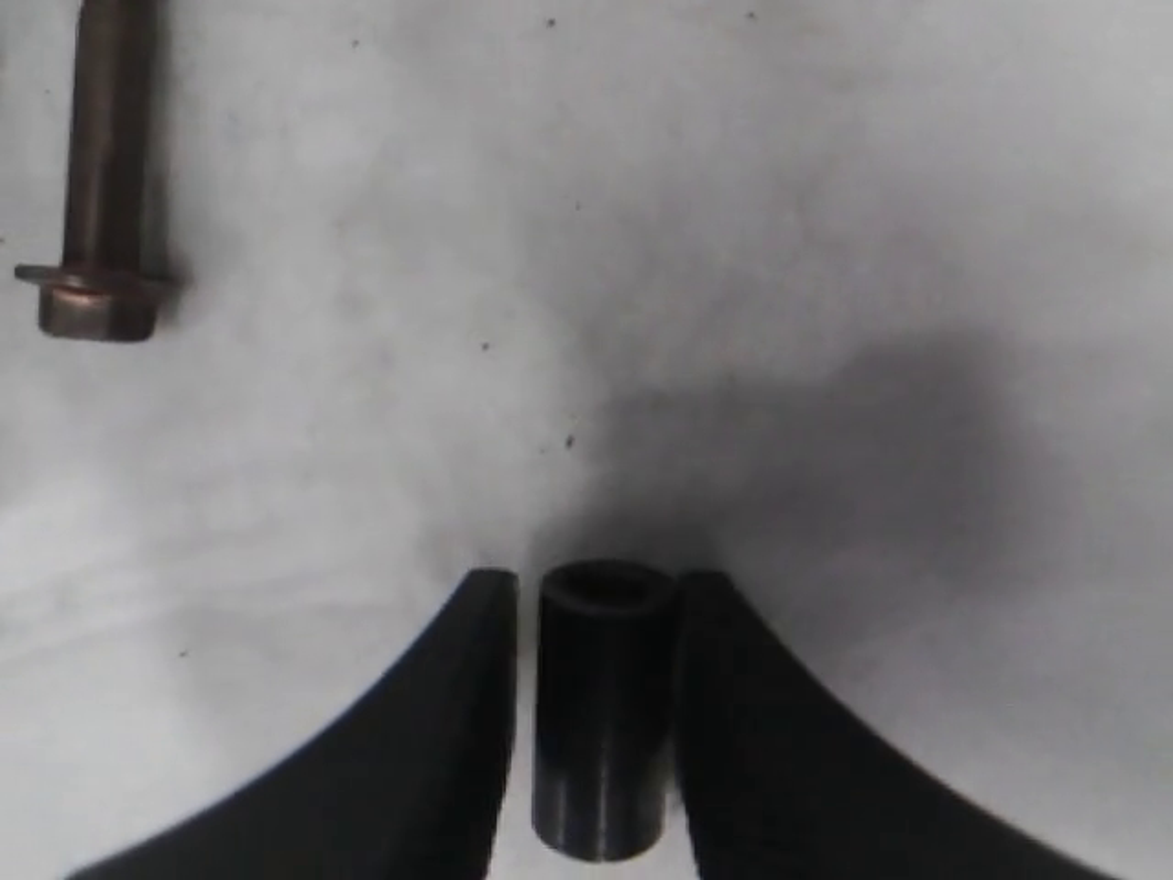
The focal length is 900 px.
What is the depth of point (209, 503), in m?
0.136
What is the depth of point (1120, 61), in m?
0.093
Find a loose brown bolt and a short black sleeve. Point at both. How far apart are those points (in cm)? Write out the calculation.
Loose brown bolt: at (109, 175), depth ≈ 11.9 cm
Short black sleeve: at (603, 717), depth ≈ 10.3 cm
Gap in the image plane ≈ 9.2 cm
Depth gap = 11.9 − 10.3 = 1.6 cm
Total distance = √(gap in the image plane² + depth gap²) = √(9.2² + 1.6²) = 9.3 cm
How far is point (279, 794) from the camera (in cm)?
6.9
